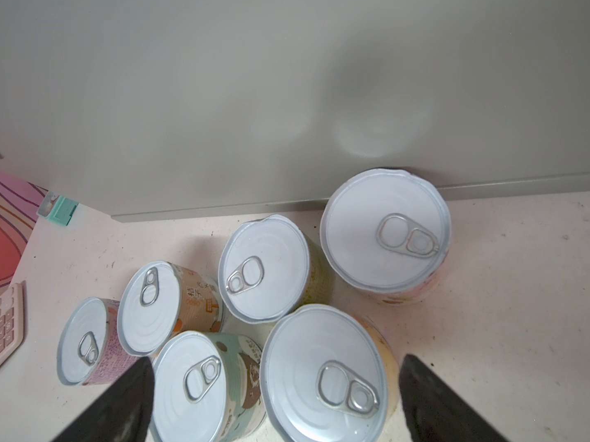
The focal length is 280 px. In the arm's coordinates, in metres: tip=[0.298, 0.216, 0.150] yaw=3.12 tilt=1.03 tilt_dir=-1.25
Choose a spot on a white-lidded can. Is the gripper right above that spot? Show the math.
White-lidded can: at (385, 220)
Going straight down, the gripper lands at: (334, 367)
Offset right in the image ≈ 0.041 m
Offset up in the image ≈ 0.075 m
Image right, in the arm's axes = (cos(yaw), sin(yaw)) = (cos(3.12), sin(3.12)) = (-1.000, 0.022)
Image up, in the arm's axes = (-sin(yaw), cos(yaw)) = (-0.022, -1.000)
Move = offset right × image right + offset up × image up = 0.041 × (-1.000, 0.022) + 0.075 × (-0.022, -1.000) = (-0.043, -0.074) m
New position = tip + move = (0.298, 0.216) + (-0.043, -0.074) = (0.255, 0.142) m
Length of the move = √((-0.043)² + (-0.074)²) = 0.086 m
Lined up (within 0.02 m)? 0.086 ≥ 0.02, so no
